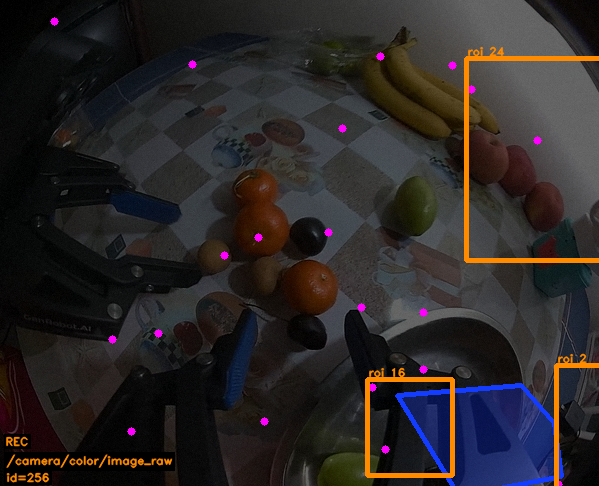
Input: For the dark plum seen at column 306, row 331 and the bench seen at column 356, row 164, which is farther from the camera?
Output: bench
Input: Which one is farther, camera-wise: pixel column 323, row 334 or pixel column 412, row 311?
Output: pixel column 412, row 311
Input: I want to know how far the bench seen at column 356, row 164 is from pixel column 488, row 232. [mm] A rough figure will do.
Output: 174
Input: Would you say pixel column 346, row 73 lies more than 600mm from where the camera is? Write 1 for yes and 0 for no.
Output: 0
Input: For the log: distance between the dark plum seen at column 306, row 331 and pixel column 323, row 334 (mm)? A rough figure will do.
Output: 11
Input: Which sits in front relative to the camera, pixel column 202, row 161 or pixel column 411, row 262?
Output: pixel column 411, row 262
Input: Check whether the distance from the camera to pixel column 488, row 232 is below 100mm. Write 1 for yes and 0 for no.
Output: 0
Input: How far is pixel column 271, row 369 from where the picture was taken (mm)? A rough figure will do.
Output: 147
